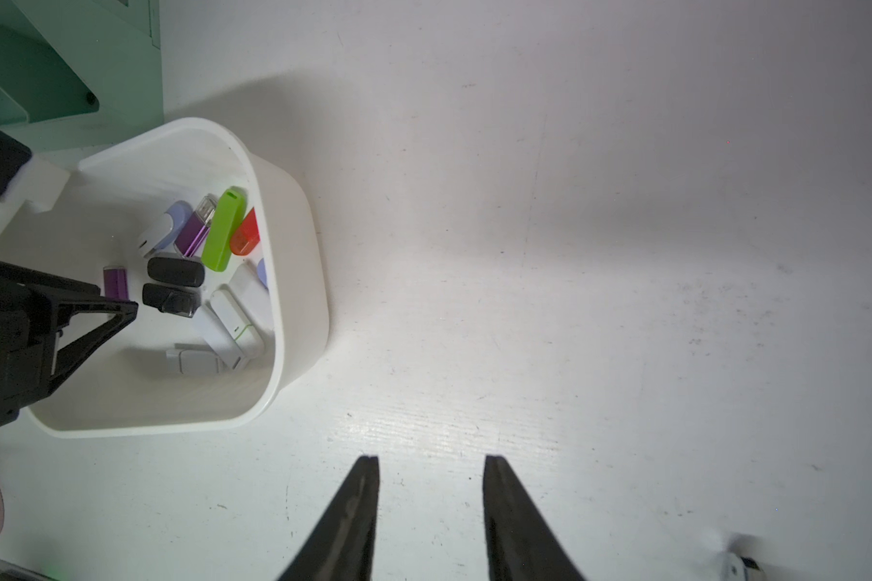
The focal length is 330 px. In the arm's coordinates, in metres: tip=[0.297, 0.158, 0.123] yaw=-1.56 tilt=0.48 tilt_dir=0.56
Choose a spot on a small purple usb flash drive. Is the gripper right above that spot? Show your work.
Small purple usb flash drive: at (116, 282)
Spot straight below the gripper: (473, 364)
Error right in the picture ≈ -0.300 m
Error up in the picture ≈ 0.045 m
Picture right, in the arm's axes = (cos(yaw), sin(yaw)) = (cos(-1.56), sin(-1.56)) = (0.011, -1.000)
Picture up, in the arm's axes = (-sin(yaw), cos(yaw)) = (1.000, 0.011)
Move = error right × picture right + error up × picture up = -0.300 × (0.011, -1.000) + 0.045 × (1.000, 0.011) = (0.042, 0.300) m
Target = tip + move = (0.297, 0.158) + (0.042, 0.300) = (0.339, 0.458) m
Distance to move = √(0.042² + 0.300²) = 0.303 m
Lined up (within 0.02 m)? 0.303 ≥ 0.02, so no
